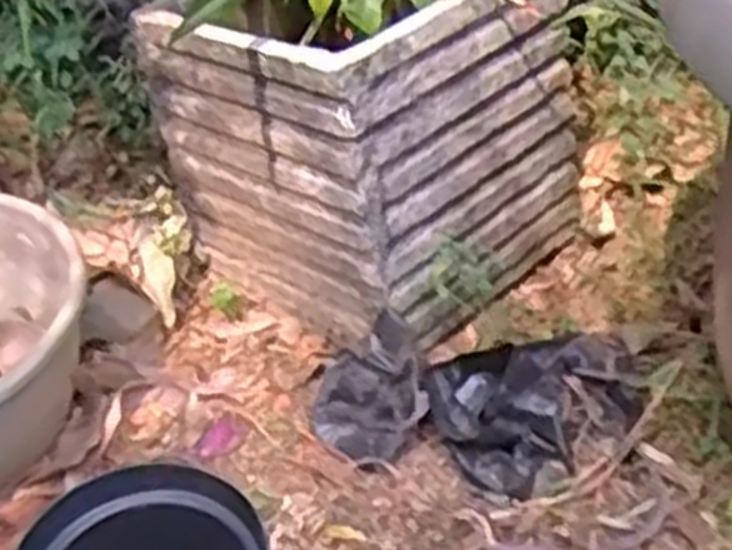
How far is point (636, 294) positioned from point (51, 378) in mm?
603

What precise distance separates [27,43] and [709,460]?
889mm

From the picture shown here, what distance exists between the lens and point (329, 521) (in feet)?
3.14

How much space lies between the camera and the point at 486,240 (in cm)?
114.9

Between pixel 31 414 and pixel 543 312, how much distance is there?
1.737 feet

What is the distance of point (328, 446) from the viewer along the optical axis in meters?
1.05

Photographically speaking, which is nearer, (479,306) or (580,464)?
(580,464)

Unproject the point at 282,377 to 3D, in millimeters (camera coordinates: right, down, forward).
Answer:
(-84, 102, 1139)

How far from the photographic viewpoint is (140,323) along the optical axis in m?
1.19

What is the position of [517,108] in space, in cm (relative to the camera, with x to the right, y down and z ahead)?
(15.0, -16.4, 112.5)

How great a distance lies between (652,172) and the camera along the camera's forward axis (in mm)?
1347

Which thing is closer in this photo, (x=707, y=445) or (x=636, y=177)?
(x=707, y=445)

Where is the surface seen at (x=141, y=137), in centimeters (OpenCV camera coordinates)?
(-28.7, -17.6, 143.6)

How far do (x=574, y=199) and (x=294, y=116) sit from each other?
1.290 feet

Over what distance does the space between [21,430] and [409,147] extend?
1.398ft

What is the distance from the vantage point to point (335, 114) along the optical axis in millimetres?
960

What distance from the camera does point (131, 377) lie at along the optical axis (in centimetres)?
111.5

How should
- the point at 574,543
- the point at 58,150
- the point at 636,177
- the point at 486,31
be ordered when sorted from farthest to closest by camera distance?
the point at 58,150 > the point at 636,177 > the point at 486,31 > the point at 574,543

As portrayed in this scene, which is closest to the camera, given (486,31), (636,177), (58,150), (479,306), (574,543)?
(574,543)

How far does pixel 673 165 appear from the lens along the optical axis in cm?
135.0

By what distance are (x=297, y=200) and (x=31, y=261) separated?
0.30 metres

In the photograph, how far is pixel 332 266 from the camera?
1111mm

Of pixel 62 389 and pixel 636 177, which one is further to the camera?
pixel 636 177
